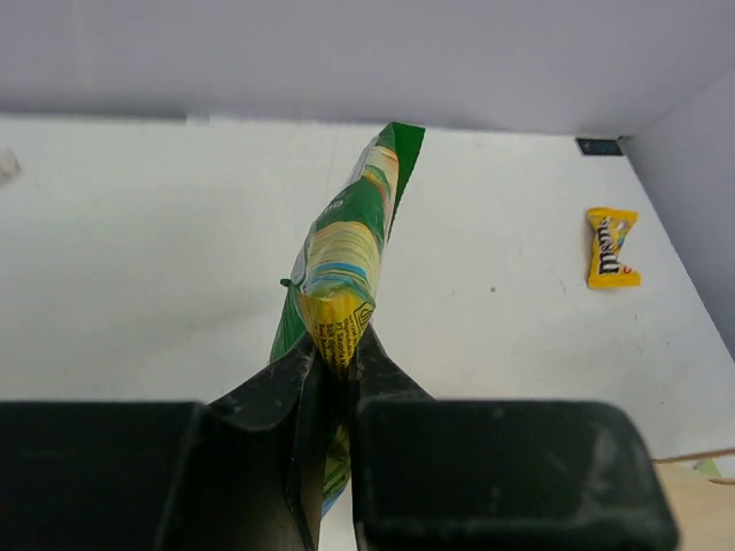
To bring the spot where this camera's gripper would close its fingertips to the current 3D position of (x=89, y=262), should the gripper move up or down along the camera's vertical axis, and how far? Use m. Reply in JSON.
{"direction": "up", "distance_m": 0.031}

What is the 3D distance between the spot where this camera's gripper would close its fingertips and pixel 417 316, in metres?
0.315

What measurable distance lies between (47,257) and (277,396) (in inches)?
13.64

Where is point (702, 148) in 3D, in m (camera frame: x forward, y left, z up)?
(0.691, -0.532, 0.203)

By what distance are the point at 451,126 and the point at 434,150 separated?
6.2 cm

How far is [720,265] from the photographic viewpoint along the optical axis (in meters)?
0.689

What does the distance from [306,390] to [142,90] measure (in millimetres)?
414

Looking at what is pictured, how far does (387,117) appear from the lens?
54.3 cm

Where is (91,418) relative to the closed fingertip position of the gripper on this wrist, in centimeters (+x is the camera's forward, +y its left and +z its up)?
(-11.6, 1.5, 0.6)

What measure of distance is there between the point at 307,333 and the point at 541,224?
532 mm

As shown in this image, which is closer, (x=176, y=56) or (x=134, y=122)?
(x=176, y=56)

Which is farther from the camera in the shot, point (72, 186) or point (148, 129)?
point (148, 129)

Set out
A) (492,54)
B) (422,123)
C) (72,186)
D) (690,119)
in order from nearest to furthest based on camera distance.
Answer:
(72,186) → (492,54) → (422,123) → (690,119)

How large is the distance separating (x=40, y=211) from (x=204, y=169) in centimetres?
13.8

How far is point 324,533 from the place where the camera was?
34.6 centimetres

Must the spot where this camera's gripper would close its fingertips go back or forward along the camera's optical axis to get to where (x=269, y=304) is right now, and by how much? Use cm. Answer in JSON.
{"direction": "forward", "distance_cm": 25.1}

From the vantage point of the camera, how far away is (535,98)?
58.7 cm

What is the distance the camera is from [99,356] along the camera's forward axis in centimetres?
33.3

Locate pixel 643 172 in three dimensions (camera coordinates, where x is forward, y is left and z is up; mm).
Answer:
(769, -491, 185)

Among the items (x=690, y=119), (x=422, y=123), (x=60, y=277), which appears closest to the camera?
(x=60, y=277)

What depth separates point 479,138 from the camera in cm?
60.2

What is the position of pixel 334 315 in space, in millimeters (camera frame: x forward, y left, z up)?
(111, 6, -9)

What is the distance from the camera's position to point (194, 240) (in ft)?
1.297

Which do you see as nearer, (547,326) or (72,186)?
(72,186)

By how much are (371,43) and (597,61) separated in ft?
1.015

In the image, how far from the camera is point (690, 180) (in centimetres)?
71.0

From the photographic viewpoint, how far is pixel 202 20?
1.159 ft
